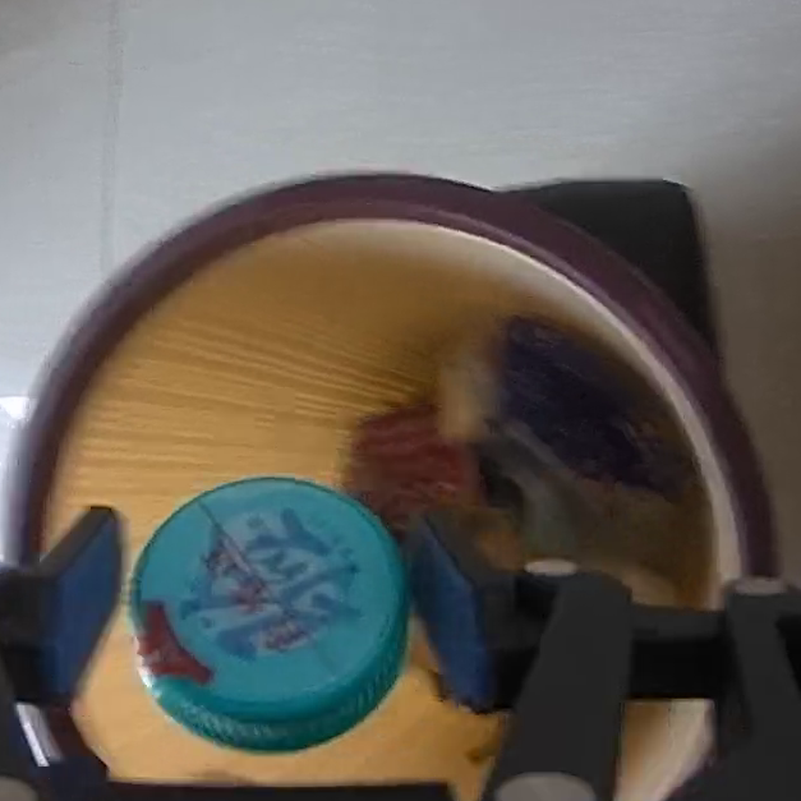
From this vantage point, how far off is the teal lid near 271,615?
[A] 27 centimeters
[B] 6 centimeters
[C] 13 centimeters
[D] 55 centimeters
C
What's the teal lid near 271,615's width?
[A] 4 centimeters
[B] 2 centimeters
[C] 6 centimeters
A
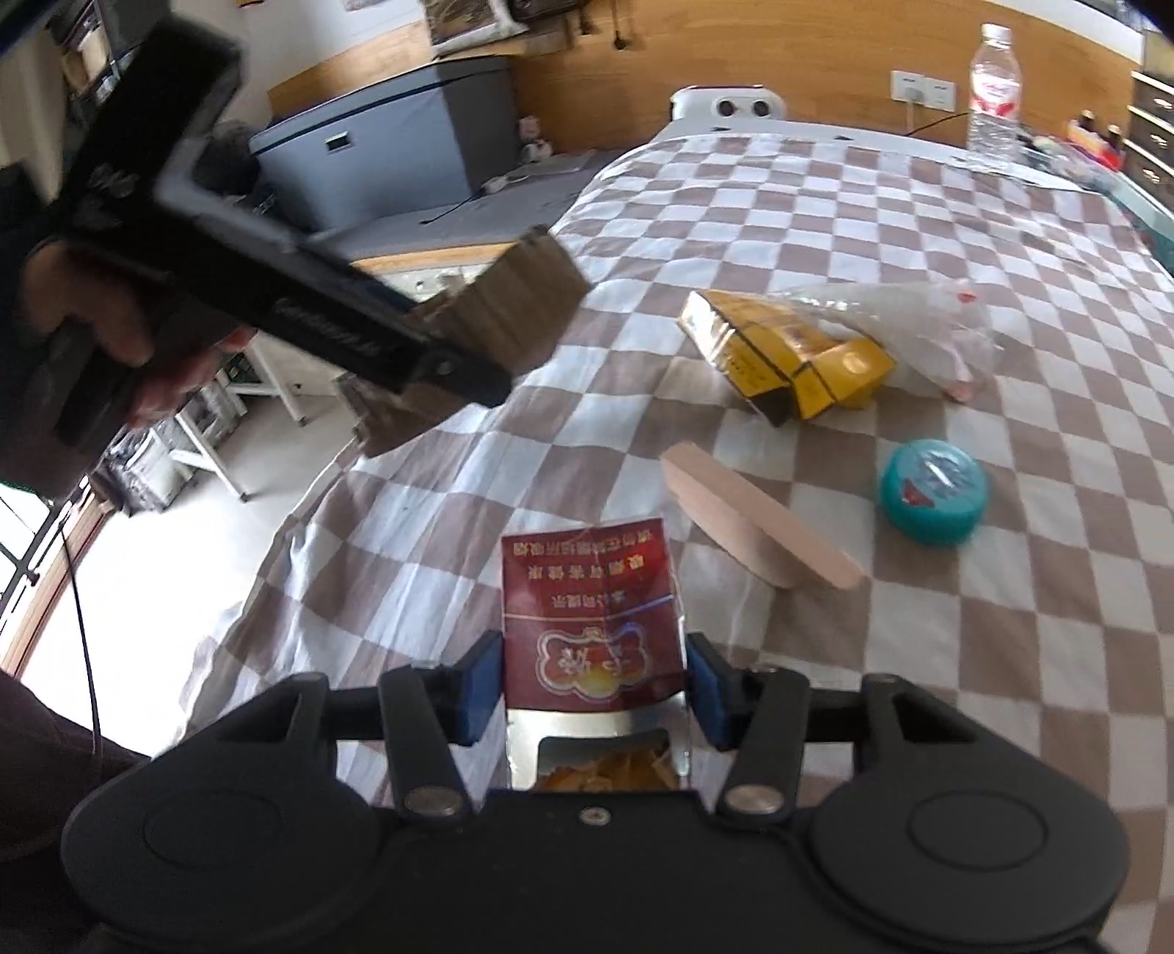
From this vantage point, how far off is the red snack packet near 588,601?
[A] 7 centimeters
[B] 13 centimeters
B
What's the red snack packet near 588,601's width?
[A] 1 centimeter
[B] 4 centimeters
[C] 2 centimeters
B
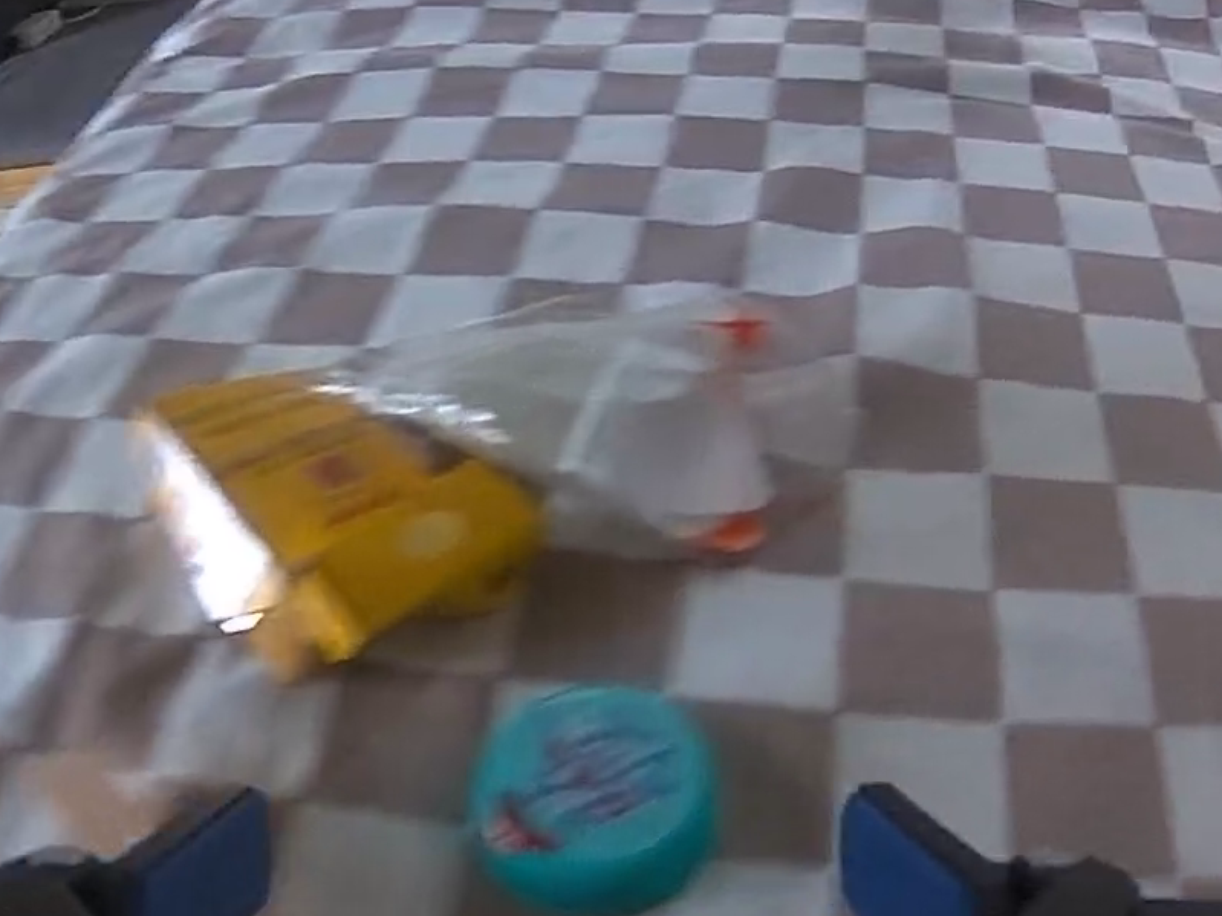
From this vantage point, how far off is the teal lid near 595,788?
[A] 22 centimeters
[B] 62 centimeters
[C] 37 centimeters
A
